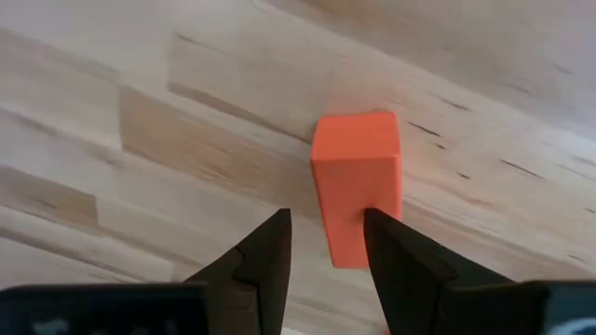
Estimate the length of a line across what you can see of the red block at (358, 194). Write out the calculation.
Physical span: about 6.2 cm
Endpoints: (351, 116), (366, 266)
Span in the image = sqrt((366 - 351)^2 + (266 - 116)^2) = 151 px
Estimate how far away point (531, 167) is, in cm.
12.2
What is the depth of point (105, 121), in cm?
14.1
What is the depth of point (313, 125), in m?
0.125
